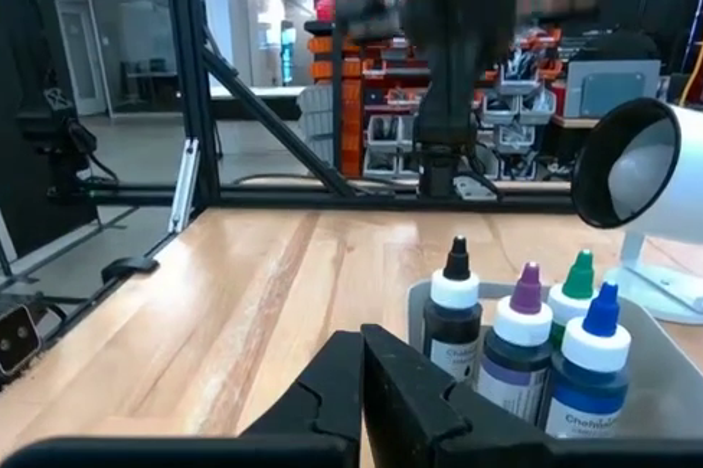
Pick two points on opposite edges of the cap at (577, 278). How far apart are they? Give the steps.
True size ≈ 2.4 cm
Edges: (577, 254), (577, 298)
Size in the image = 298 - 254 = 44 px
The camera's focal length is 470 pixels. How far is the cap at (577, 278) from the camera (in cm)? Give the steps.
Distance from the camera = focal length * true size / size in the image = 470 * 2.4 / 44 = 25.6 cm
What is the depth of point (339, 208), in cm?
71.5
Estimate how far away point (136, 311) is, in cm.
44.9
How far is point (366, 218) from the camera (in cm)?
67.8
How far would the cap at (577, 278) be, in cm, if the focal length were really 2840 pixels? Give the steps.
Distance from the camera = focal length * true size / size in the image = 2840 * 2.4 / 44 = 154.9 cm
